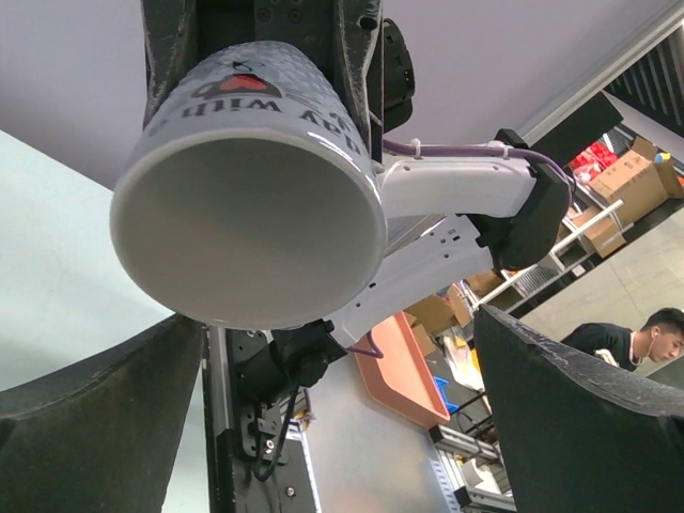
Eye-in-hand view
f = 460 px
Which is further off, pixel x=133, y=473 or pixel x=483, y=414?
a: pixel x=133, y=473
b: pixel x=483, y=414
b
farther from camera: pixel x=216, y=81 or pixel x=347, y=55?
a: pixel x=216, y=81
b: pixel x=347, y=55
b
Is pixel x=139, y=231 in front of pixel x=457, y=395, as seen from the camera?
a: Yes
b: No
a
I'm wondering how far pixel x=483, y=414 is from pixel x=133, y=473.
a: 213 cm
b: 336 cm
b
